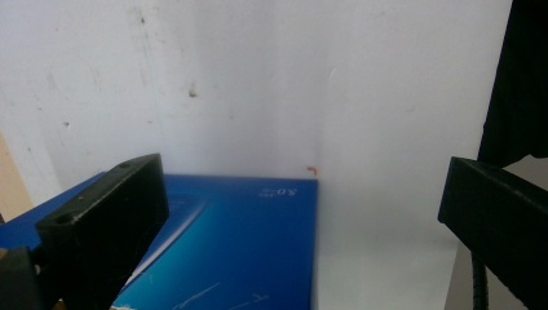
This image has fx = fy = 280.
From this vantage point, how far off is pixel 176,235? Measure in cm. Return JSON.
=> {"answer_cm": 20.2}
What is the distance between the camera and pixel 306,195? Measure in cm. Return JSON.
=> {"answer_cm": 25.1}
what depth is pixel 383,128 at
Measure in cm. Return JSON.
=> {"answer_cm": 25.1}
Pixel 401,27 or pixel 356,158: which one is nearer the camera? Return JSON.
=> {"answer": "pixel 401,27"}
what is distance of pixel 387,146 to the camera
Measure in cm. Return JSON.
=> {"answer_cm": 25.7}
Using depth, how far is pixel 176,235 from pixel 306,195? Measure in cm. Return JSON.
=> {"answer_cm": 11.3}
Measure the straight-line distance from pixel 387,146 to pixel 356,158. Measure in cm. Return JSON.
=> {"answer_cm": 2.9}
